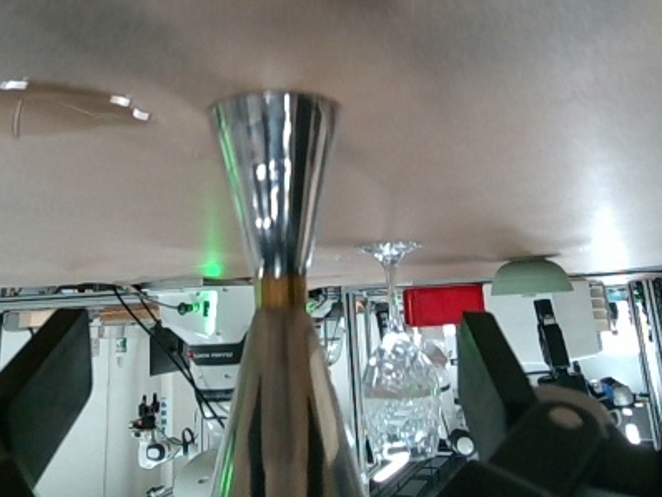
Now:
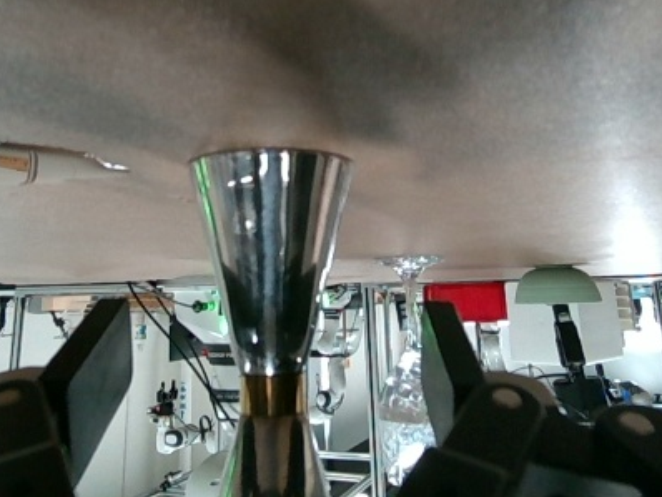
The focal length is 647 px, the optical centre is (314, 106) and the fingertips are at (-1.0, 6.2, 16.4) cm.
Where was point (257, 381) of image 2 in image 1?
[268, 282]
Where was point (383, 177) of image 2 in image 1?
[368, 127]
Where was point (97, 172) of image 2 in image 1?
[120, 120]
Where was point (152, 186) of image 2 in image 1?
[170, 140]
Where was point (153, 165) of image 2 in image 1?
[174, 111]
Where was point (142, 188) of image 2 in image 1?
[160, 142]
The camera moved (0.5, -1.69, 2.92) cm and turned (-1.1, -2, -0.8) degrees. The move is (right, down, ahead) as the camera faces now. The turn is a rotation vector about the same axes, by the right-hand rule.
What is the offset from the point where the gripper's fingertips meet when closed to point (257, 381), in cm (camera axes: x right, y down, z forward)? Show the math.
Same point in image 1: (268, 282)
Lens distortion: small
Without the rotation = (268, 282) rotated by (1.1, 2, 0.8) degrees = (288, 268)
Parallax in y = 268 - 381 = -113 px
Pixels from centre = 268 - 106 = 162 px
Depth = (focal length * move down - pixels from centre * move ahead) / parallax = (647 * (-1.69) - 162 * 2.92) / (-113) = (-1093.43 - 473.04) / (-113) = -1566.47 / (-113) = 13.9 cm
Right of the camera = (x - centre x) * depth / focal length = (257 - 314) * 13.9 / 647 = -1.2 cm
Down from the camera = (y - centre y) * depth / focal length = (381 - 106) * 13.9 / 647 = 5.9 cm
Offset = (right, down, depth) - fingertips = (-1.2, 5.9, 13.9) - (-1.0, 6.2, 16.4) = (-0.2, -0.3, -2.5) cm
Would closing now pinch that exact spot? maybe
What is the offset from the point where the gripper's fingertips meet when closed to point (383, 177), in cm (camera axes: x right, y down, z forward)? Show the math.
Same point in image 1: (368, 127)
Lens distortion: small
Without the rotation = (368, 127) rotated by (1.1, 2, 0.8) degrees = (391, 116)
Parallax in y = 116 - 177 = -61 px
Pixels from centre = 116 - 106 = 10 px
Depth = (focal length * move down - pixels from centre * move ahead) / parallax = (647 * (-1.69) - 10 * 2.92) / (-61) = (-1093.43 - 29.2) / (-61) = -1122.63 / (-61) = 18.4 cm
Right of the camera = (x - centre x) * depth / focal length = (383 - 314) * 18.4 / 647 = 2.0 cm
Down from the camera = (y - centre y) * depth / focal length = (177 - 106) * 18.4 / 647 = 2.0 cm
Offset = (right, down, depth) - fingertips = (2.0, 2.0, 18.4) - (-1.0, 6.2, 16.4) = (3.0, -4.2, 2.0) cm
Would closing now pinch that exact spot? no
